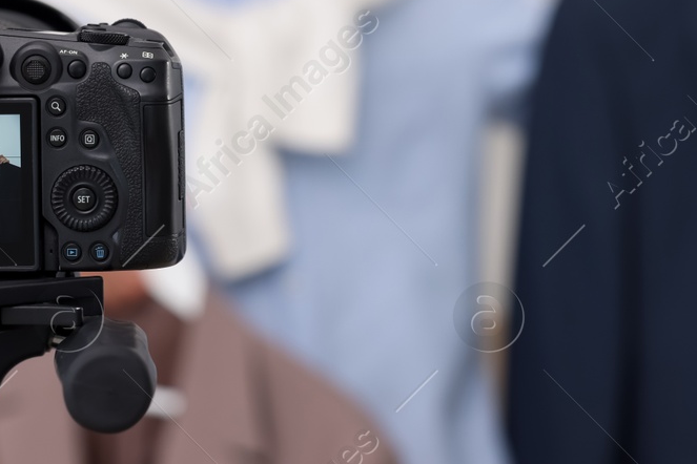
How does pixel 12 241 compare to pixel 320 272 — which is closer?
pixel 12 241

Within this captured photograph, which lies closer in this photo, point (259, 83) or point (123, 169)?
point (123, 169)

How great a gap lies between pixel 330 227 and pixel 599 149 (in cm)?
26

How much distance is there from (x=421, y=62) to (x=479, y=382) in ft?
1.01

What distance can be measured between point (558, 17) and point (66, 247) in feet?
2.78

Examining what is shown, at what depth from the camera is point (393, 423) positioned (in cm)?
121

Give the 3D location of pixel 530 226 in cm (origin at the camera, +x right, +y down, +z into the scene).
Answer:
(17, -1, 126)

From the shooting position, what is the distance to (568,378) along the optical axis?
1.23 meters

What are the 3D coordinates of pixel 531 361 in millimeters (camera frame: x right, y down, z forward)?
(170, 120, 1256)

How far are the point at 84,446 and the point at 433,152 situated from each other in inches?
16.7

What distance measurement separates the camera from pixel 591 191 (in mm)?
1224

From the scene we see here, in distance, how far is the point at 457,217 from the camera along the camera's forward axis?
124cm

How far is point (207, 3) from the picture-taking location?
121 centimetres

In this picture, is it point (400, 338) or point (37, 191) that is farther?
point (400, 338)

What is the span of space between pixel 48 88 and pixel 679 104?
0.85 m

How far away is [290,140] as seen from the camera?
1.19 m

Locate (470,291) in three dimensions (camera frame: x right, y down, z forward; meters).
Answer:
(0.11, 0.06, 1.26)

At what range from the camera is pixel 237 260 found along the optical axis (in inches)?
46.9

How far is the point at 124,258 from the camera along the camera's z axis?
48cm

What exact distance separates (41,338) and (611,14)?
0.87 m

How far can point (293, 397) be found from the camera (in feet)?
3.62
